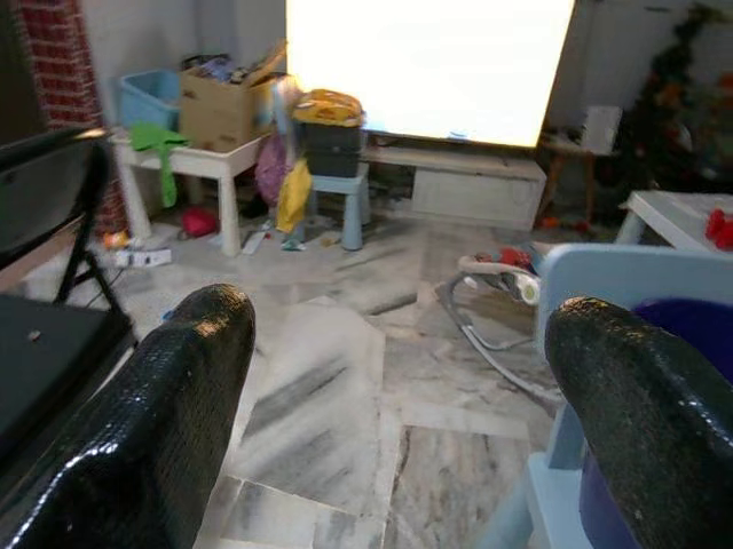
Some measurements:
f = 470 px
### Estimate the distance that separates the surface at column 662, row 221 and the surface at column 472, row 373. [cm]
About 66.4 cm, straight-line.

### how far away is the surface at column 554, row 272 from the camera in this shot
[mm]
Roughly 626 mm.

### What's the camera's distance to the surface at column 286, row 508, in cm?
Maybe 96.5 cm.

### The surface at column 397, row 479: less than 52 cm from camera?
no

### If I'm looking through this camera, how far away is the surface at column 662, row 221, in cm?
Maybe 124.8 cm.

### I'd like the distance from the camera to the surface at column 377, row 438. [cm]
Looks like 113.2 cm.

